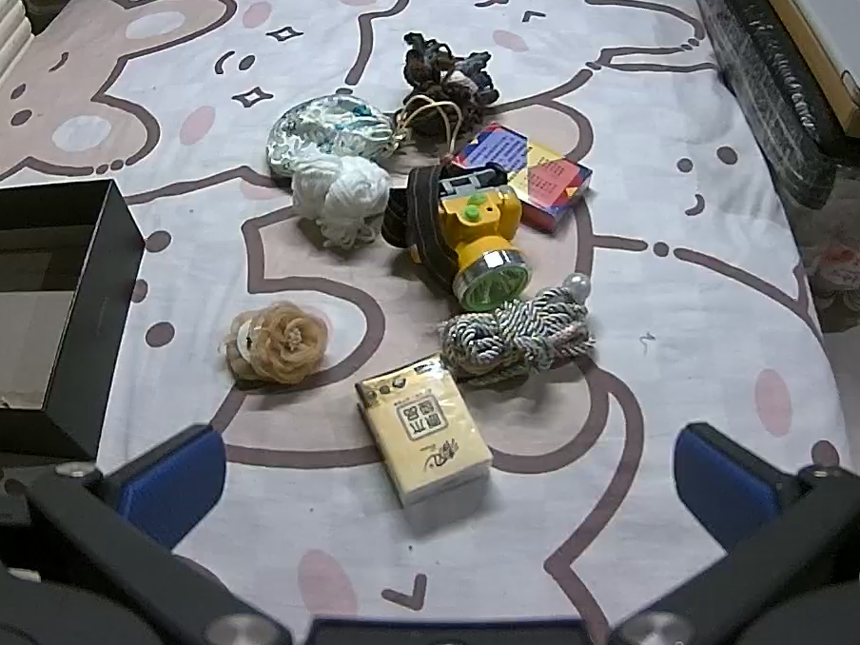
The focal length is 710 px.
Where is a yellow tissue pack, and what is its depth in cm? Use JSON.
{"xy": [417, 413], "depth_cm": 38.6}
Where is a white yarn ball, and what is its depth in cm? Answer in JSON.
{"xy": [337, 194], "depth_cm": 46.5}
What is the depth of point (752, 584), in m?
0.062
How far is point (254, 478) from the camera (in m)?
0.384
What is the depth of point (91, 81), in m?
0.619
